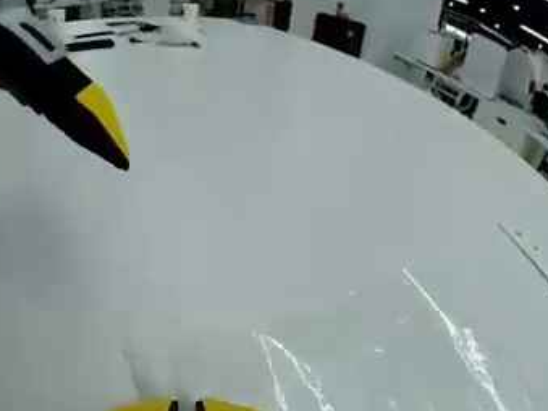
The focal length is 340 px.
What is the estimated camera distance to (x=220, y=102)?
459 mm

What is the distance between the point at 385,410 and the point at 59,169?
1.014ft

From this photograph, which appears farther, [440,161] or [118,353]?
[440,161]

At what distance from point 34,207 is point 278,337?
0.199 metres

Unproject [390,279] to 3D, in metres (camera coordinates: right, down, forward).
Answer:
(0.092, 0.053, 0.248)

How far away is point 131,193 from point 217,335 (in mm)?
140

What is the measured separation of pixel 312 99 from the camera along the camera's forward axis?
574 millimetres

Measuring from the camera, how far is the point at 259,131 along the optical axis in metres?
0.404

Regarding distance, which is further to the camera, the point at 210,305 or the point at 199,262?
the point at 199,262

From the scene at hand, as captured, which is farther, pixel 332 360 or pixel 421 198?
pixel 421 198

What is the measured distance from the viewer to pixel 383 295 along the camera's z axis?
0.232 metres

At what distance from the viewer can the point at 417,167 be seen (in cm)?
44.9

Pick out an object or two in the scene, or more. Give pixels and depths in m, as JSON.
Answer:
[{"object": "bag", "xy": [400, 361], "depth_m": 0.189}]

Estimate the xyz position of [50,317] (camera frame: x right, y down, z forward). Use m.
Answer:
(-0.118, 0.061, 0.148)

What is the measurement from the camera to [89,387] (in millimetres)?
127

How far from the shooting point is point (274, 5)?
305.7 centimetres

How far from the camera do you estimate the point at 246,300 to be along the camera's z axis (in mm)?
198

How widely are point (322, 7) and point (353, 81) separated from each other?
208.5 centimetres
